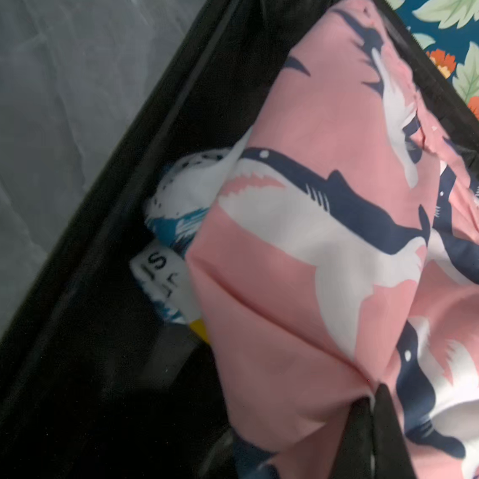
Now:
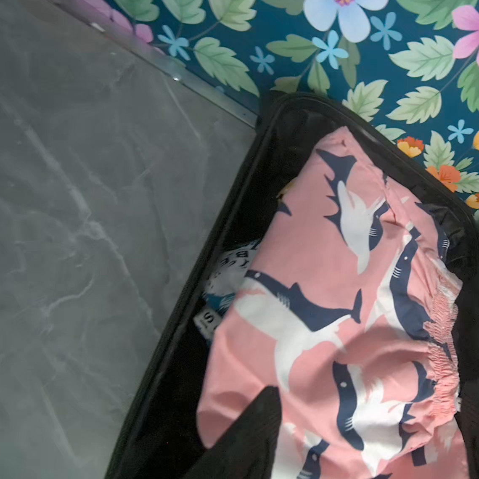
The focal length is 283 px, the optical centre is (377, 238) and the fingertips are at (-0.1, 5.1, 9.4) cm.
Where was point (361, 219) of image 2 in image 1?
[400, 116]
